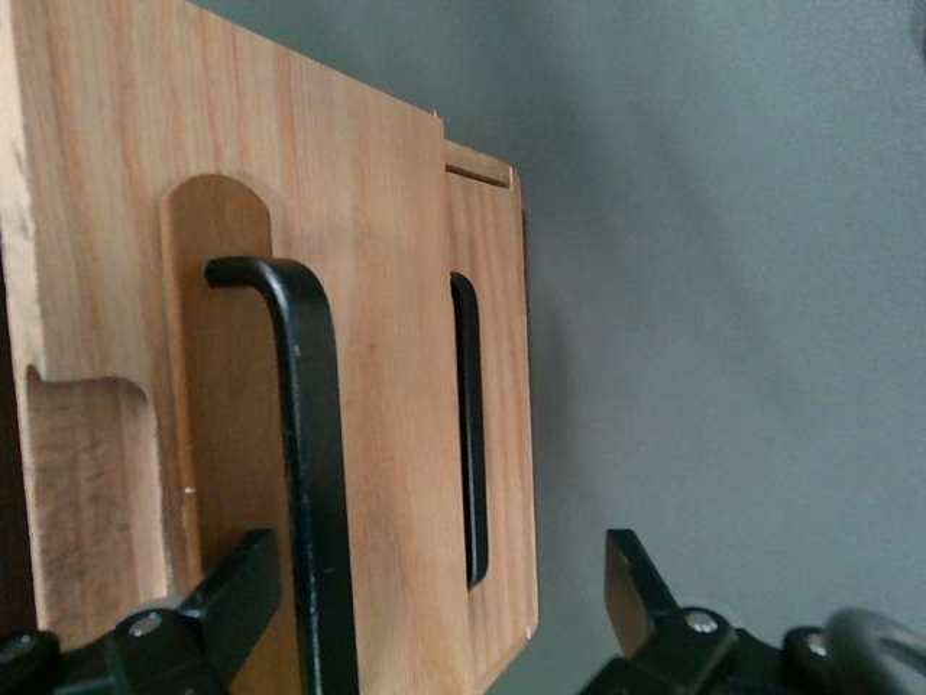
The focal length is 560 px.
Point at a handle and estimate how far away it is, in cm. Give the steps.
Pixel: (460, 288)
Edges: (463, 275), (480, 580)
Size in the image = sqrt((480 - 463)^2 + (580 - 275)^2) = 305 px
True size: about 15.1 cm
Depth = focal length * true size / size in the image = 560 * 15.1 / 305 = 27.7 cm
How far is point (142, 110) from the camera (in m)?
0.14
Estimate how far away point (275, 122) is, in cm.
17.0
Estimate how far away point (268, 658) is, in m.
0.14
